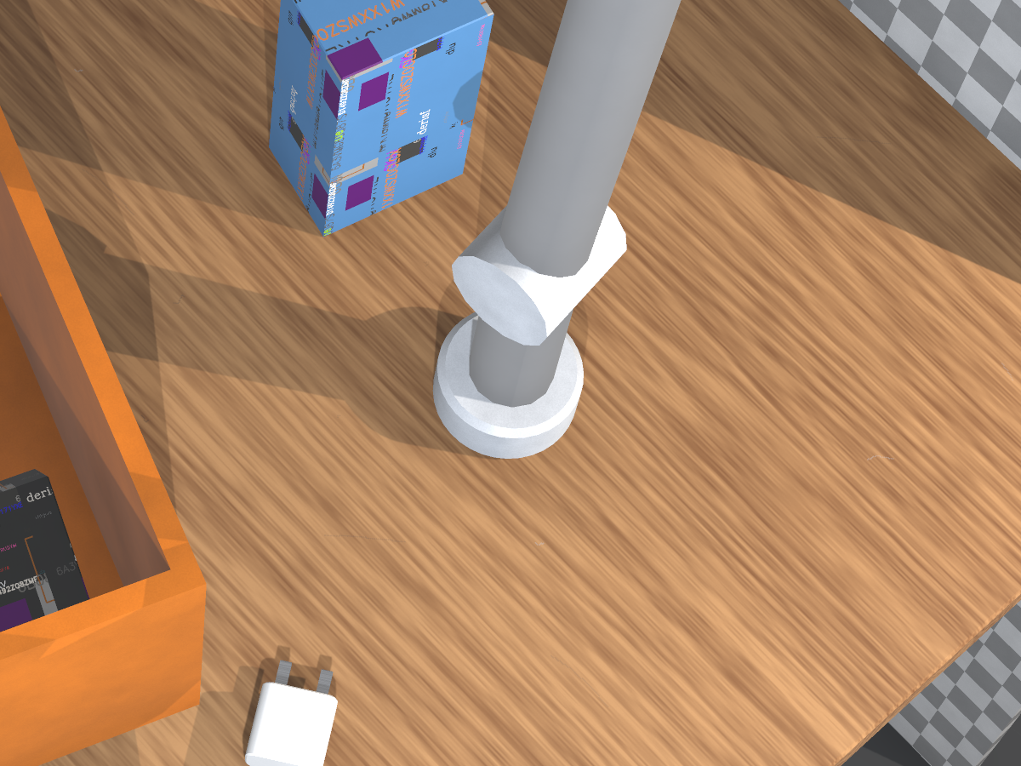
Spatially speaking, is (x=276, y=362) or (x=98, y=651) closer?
(x=98, y=651)

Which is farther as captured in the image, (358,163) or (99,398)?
(358,163)

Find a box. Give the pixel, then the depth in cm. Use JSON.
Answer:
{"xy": [374, 100], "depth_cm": 162.2}

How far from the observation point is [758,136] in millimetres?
1797

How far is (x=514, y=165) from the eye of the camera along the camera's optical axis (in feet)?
5.809

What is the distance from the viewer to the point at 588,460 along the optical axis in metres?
1.696

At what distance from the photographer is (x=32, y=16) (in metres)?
1.778

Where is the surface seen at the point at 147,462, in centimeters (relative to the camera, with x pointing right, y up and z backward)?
(-17.4, -3.8, -148.2)

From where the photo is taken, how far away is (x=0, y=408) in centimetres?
166.7

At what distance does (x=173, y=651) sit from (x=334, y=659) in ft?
0.429

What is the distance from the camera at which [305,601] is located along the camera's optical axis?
5.387 ft

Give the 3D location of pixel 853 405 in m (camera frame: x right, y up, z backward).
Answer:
(0.192, -0.013, -1.728)

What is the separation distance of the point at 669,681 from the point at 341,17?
39.1cm

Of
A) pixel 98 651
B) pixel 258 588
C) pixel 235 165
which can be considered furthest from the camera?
pixel 235 165

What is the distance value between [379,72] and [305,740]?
34.7 centimetres

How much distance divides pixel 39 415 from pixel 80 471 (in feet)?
0.161

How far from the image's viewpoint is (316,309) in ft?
5.634

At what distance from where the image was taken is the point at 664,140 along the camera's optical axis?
70.43 inches
